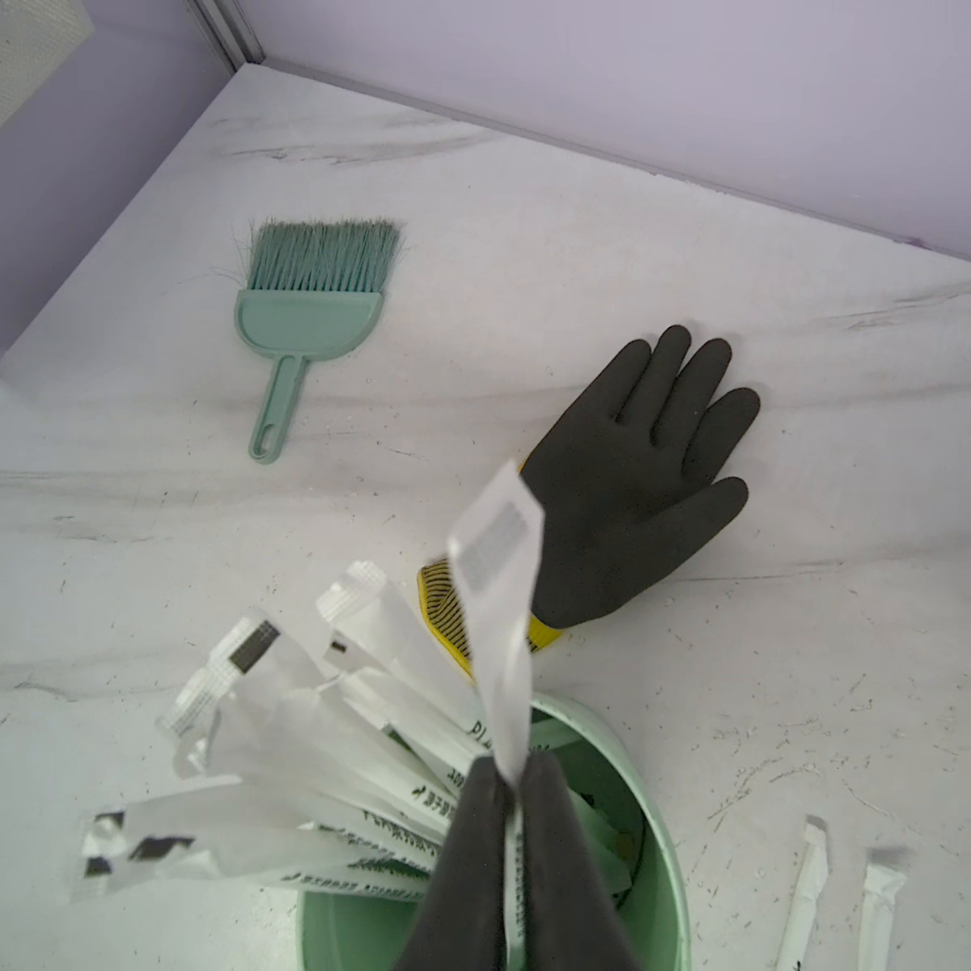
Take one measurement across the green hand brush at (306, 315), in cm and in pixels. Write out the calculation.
True span: about 18.9 cm
Endpoints: (270, 462), (329, 223)
Span in the image = sqrt((329 - 270)^2 + (462 - 223)^2) = 246 px
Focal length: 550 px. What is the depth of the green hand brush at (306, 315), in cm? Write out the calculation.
Depth = focal length * true span / span in the image = 550 * 18.9 / 246 = 42.3 cm
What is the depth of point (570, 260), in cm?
40.1
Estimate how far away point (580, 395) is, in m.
0.346
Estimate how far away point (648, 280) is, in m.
0.384
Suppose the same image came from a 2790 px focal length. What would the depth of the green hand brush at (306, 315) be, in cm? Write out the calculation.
Depth = focal length * true span / span in the image = 2790 * 18.9 / 246 = 214.4 cm
